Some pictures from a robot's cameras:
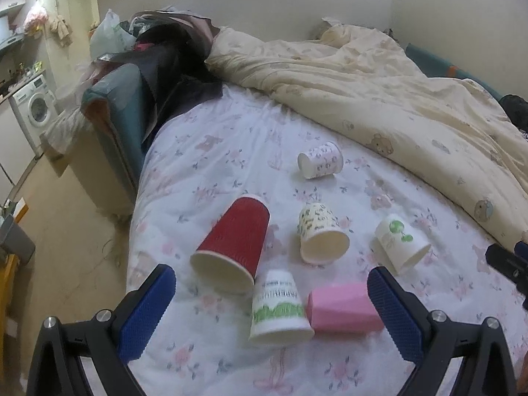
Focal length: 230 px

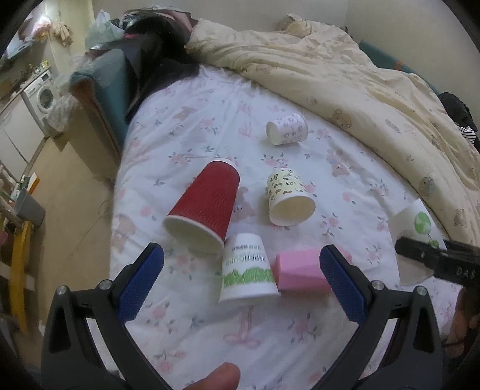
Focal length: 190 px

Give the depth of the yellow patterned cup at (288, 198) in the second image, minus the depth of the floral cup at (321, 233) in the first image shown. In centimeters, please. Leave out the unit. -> -4.6
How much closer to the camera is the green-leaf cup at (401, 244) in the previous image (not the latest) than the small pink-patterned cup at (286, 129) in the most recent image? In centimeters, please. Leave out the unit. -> 6.1
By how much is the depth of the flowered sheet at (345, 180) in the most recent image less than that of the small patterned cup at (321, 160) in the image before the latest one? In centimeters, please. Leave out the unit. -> 7.4
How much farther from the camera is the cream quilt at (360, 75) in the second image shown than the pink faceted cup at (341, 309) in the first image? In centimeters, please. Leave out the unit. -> 32.3
